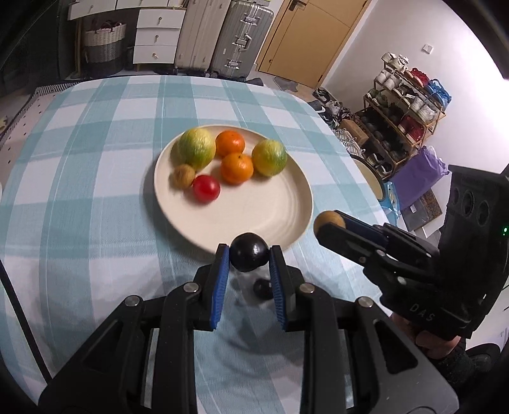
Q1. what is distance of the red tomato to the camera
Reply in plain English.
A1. That's 0.229 m.

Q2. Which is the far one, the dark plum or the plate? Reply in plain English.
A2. The more distant is the plate.

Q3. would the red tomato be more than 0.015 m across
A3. yes

